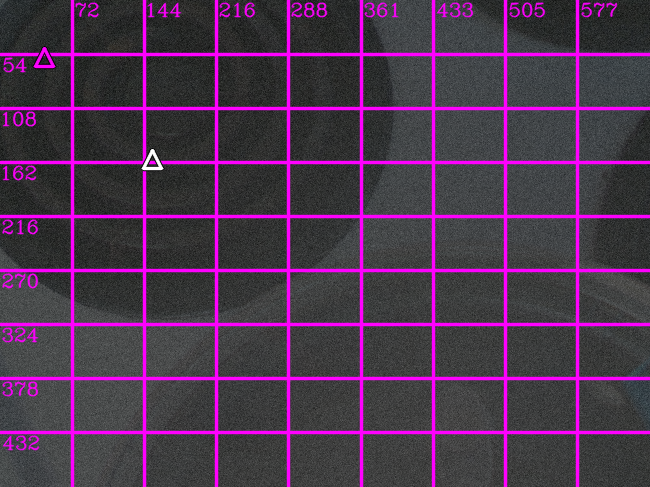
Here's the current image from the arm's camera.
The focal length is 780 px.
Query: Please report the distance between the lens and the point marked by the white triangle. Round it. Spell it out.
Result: thirty-two centimetres
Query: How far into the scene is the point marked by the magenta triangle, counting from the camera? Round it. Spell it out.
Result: thirty-four centimetres
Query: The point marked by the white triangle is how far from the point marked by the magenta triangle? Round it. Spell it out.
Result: seven centimetres
